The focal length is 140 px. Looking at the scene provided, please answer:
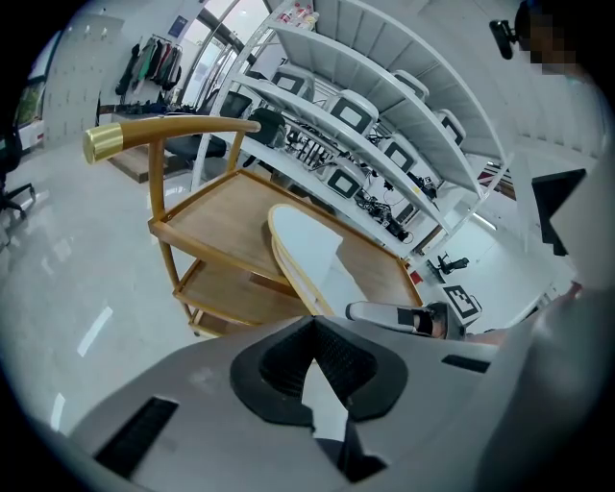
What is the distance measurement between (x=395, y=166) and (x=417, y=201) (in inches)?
18.03

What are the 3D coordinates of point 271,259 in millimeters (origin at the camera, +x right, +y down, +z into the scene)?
(-62, 21, 221)

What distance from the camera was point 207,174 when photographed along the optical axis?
4.443 ft

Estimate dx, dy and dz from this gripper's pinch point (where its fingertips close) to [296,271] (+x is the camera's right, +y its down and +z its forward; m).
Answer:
(-0.028, -0.020, 0.081)

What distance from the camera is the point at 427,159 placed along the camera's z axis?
1122 millimetres

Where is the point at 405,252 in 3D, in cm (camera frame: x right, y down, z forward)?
(85.9, 5.4, 120.4)

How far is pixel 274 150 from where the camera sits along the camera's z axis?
3.371ft

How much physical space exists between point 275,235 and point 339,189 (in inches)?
38.63

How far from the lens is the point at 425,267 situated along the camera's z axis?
13.056ft

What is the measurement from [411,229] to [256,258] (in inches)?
69.50

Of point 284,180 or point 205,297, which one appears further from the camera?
point 284,180

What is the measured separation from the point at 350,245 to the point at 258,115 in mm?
1168

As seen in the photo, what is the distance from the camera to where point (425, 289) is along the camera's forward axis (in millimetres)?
2778

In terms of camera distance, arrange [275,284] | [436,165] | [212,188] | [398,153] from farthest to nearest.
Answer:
[436,165] → [398,153] → [212,188] → [275,284]

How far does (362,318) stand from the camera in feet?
0.491

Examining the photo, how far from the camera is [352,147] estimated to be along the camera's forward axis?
1125mm

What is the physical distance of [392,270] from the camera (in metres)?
0.446

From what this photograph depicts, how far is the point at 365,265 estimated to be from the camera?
37.3 centimetres

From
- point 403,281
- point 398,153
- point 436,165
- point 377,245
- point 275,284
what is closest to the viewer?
point 275,284

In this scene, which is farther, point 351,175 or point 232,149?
point 351,175

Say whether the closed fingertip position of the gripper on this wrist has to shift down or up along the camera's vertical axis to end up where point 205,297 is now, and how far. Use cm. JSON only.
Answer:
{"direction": "down", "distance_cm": 7.3}

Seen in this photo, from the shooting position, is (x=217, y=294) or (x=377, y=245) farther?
(x=377, y=245)

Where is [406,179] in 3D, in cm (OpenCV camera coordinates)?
(60.3, -42.5, 77.7)

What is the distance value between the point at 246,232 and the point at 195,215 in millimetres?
89

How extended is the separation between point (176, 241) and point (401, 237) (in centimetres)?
168.0

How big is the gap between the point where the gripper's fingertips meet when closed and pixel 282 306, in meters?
0.337

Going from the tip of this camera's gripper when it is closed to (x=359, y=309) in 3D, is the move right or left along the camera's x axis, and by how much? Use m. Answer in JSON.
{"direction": "right", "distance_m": 0.048}
